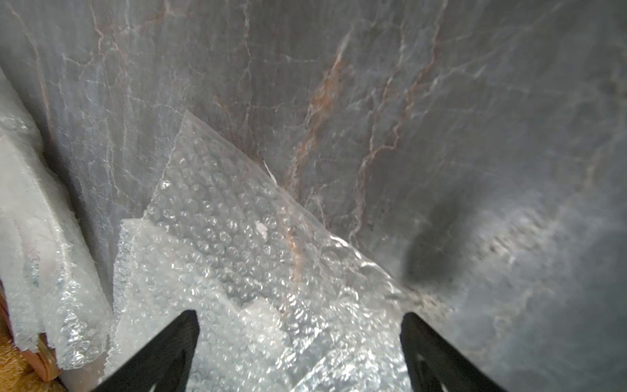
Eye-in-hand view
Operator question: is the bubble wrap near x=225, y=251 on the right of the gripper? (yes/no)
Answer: No.
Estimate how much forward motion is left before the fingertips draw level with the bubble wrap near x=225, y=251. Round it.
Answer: Approx. 6 centimetres.
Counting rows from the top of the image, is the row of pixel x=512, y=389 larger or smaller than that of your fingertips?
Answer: Larger.
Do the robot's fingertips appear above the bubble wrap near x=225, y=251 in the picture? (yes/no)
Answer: No.
